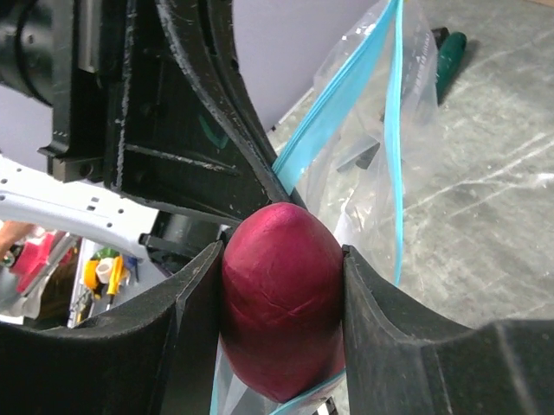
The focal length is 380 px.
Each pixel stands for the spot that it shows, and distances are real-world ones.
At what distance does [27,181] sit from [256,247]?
38.6 cm

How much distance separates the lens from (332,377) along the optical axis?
0.407 feet

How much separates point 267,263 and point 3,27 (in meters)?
0.160

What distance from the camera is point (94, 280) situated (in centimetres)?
79.6

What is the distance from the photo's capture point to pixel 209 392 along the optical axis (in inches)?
4.41

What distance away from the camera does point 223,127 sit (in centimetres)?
15.0

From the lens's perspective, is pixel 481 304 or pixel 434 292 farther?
pixel 434 292

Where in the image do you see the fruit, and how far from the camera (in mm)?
(284, 294), 114 mm

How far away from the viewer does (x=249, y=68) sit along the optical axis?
64.3 cm

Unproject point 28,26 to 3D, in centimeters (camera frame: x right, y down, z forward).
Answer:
(-10.6, -7.8, 16.5)

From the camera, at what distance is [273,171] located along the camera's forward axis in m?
0.159

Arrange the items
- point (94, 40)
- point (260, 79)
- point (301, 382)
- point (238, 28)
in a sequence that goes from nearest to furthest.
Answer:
point (301, 382) < point (94, 40) < point (238, 28) < point (260, 79)

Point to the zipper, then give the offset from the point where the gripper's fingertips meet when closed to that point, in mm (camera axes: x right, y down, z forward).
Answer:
(331,112), offset (19, -56, 2)

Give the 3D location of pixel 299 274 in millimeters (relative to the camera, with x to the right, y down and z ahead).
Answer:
(7, 20, 115)

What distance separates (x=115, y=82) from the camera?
0.150 m

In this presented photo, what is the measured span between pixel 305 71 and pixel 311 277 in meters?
0.613

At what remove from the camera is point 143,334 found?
6.7 cm

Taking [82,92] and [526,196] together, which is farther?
[526,196]

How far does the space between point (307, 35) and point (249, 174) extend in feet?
1.804
